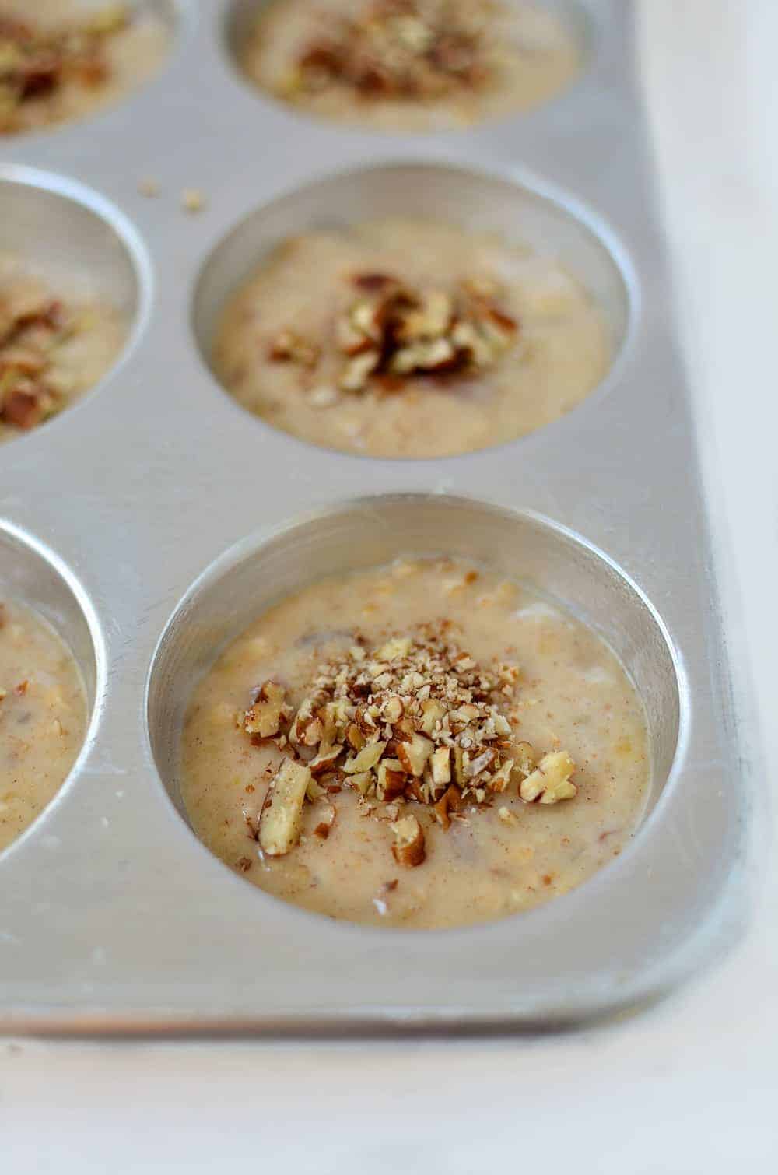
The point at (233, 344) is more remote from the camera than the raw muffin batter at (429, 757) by 7cm.
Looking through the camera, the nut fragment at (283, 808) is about 22cm away.
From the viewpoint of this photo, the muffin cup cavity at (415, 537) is 26cm away.
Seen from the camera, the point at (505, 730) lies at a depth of 23cm.
